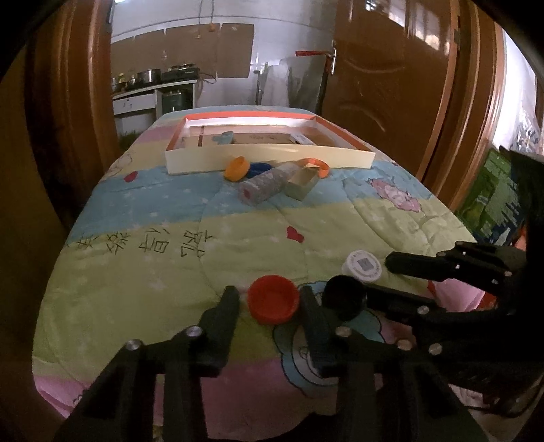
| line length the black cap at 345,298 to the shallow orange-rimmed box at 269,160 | 18.9 cm |
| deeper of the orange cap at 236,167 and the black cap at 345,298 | the orange cap |
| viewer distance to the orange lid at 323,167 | 25.2 cm |
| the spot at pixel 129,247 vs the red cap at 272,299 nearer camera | the red cap at 272,299 |
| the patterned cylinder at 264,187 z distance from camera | 19.5 cm |
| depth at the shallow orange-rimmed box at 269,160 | 24.8 cm |
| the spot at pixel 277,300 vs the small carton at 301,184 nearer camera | the spot at pixel 277,300 |
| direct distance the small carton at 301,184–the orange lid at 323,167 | 7.1 cm |
